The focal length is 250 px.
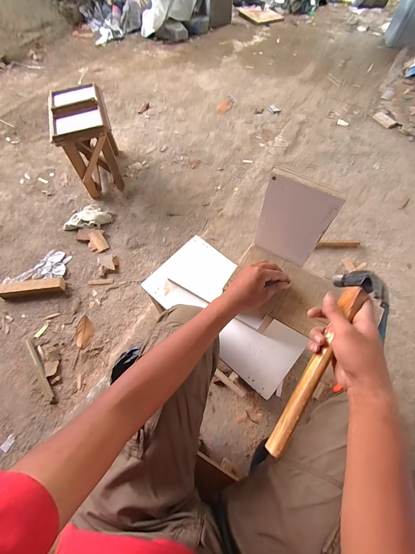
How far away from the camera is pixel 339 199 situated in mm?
367

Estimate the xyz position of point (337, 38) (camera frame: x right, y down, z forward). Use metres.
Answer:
(1.023, -1.876, 1.938)

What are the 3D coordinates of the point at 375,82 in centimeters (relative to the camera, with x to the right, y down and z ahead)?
(109.4, -126.4, 160.3)

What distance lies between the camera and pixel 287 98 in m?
1.54

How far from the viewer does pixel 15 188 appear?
4.048ft

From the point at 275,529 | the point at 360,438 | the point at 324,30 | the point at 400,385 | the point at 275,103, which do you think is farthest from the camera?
the point at 324,30

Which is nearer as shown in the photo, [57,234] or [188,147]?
[57,234]

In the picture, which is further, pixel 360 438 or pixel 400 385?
pixel 400 385

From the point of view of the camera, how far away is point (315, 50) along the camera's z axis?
6.044ft

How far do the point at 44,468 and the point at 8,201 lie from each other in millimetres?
1354

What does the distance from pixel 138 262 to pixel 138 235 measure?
0.14m

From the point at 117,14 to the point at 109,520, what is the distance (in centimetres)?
301.3

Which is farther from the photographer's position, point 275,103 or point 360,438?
point 275,103

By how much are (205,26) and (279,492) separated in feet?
9.38

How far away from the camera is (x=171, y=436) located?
1.374 ft

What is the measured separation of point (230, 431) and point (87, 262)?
2.721 feet

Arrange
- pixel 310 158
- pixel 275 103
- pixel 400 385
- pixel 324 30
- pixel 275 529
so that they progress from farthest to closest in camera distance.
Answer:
pixel 324 30 > pixel 275 103 > pixel 310 158 > pixel 400 385 > pixel 275 529

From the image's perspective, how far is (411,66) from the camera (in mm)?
1627

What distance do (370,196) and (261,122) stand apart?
75.0 cm

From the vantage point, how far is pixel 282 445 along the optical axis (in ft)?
1.04

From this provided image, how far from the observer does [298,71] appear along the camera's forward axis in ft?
5.57

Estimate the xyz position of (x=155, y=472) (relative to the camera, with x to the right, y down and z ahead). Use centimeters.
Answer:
(-8.4, 31.5, 39.7)

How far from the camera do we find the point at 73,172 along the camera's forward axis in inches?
49.55
